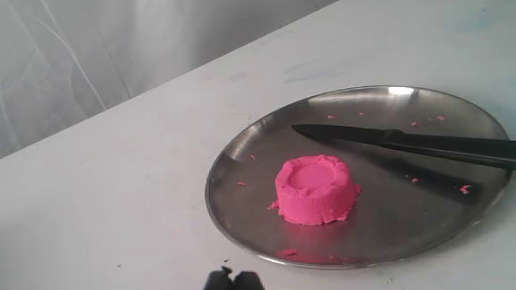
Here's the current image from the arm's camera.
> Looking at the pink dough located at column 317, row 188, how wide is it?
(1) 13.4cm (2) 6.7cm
2
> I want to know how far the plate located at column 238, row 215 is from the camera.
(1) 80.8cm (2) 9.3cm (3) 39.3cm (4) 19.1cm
3
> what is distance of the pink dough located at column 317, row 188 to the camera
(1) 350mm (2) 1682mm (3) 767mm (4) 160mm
1
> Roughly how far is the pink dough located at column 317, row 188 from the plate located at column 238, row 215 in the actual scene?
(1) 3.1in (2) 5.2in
1
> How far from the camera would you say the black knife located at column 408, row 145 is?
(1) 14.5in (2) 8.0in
1
